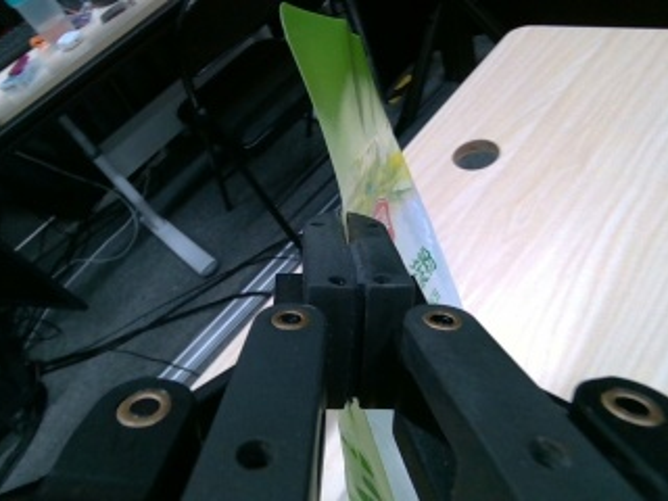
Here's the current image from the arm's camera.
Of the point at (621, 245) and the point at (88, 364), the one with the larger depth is the point at (88, 364).
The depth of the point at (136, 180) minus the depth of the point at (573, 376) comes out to 4.8 feet.
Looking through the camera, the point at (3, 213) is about 5.6 feet away.
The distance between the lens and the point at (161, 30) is 2.9 feet.
